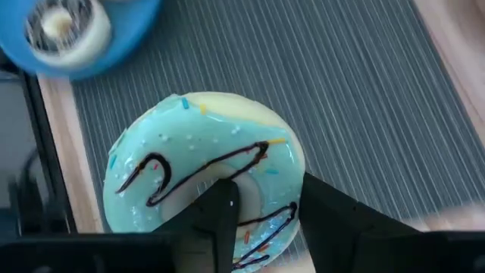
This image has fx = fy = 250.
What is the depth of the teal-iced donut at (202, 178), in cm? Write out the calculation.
True size ≈ 7.3 cm
Edge pixels: (115, 142), (298, 205)
Size in the image = √((298 − 115)² + (205 − 142)²) = 194 px
Distance = focal length × true size ÷ size in the image = 250 × 7.3 ÷ 194 = 9.4 cm
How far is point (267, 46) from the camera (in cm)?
24.0
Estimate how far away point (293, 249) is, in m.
0.218
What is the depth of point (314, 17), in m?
0.236
